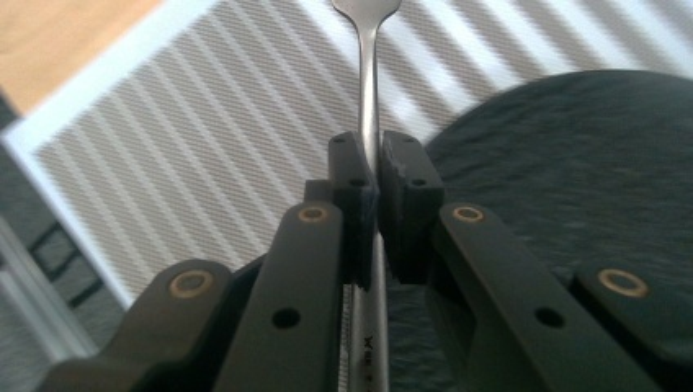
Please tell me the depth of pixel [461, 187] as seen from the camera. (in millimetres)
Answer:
145
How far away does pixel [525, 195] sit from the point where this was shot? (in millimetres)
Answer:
146
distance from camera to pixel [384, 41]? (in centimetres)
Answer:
16.3
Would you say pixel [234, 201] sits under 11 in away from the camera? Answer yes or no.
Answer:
Yes.
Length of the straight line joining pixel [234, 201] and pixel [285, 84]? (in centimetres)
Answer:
5.9
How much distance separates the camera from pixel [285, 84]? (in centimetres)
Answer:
16.5
